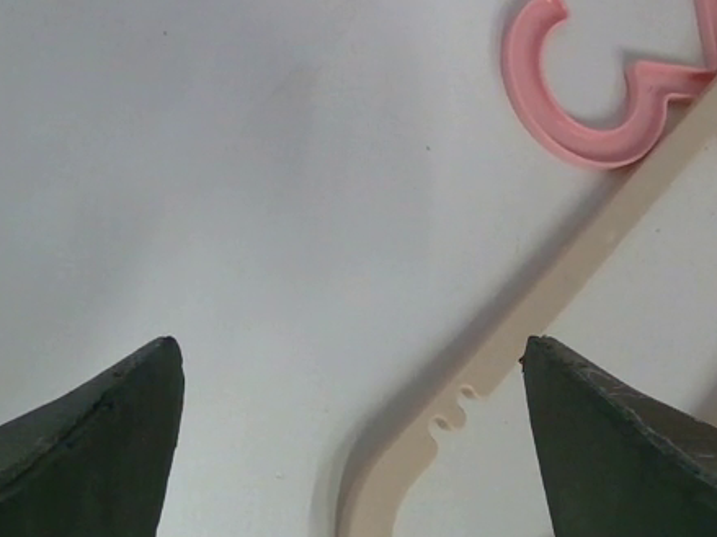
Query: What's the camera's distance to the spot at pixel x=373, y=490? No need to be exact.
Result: About 0.22 m
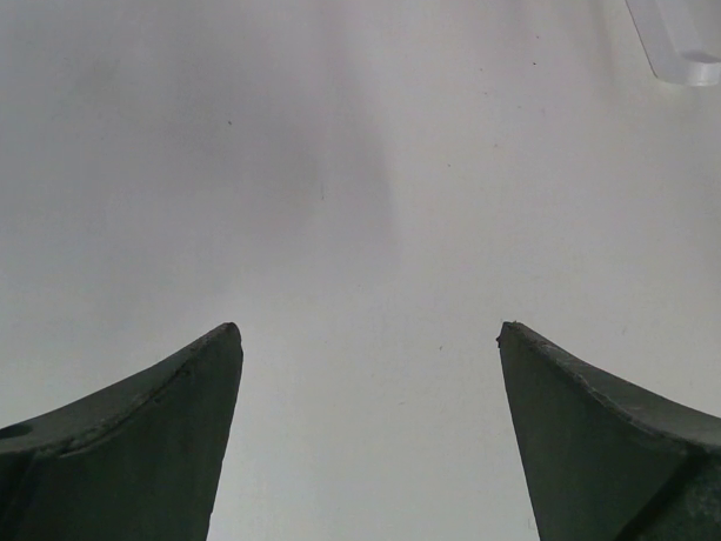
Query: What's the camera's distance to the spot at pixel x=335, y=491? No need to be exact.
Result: About 0.20 m
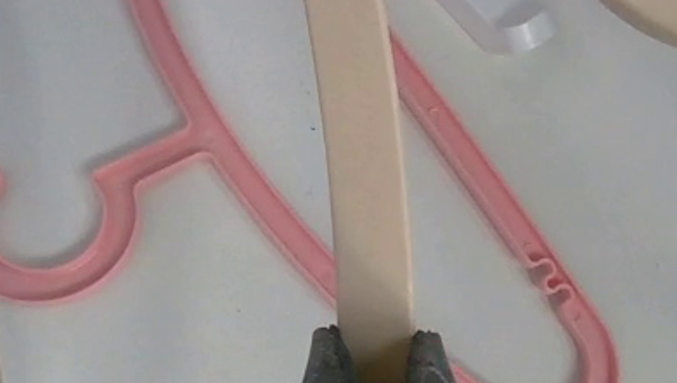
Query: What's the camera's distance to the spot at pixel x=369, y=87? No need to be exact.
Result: About 0.14 m
